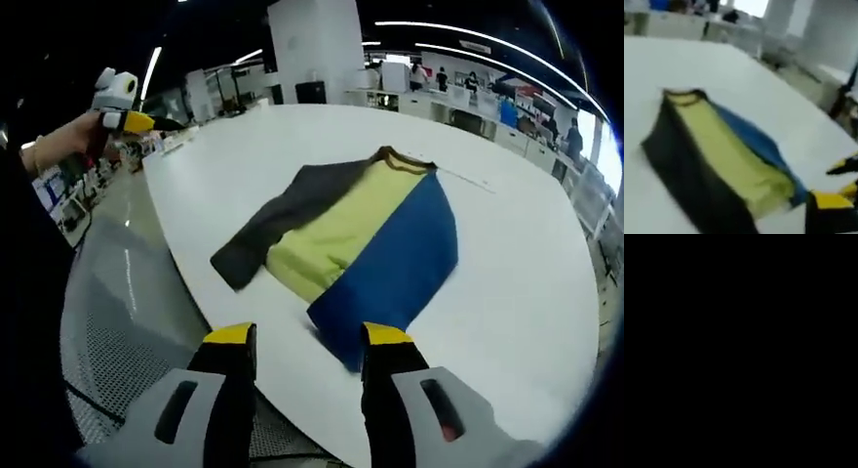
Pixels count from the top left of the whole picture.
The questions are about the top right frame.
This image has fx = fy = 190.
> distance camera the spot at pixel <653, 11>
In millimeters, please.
About 1955 mm
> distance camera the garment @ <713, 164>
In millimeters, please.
About 402 mm
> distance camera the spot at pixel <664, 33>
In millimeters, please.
About 2214 mm
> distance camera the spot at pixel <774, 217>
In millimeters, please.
About 356 mm
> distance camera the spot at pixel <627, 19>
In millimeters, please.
About 2652 mm
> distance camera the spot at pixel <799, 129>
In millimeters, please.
About 698 mm
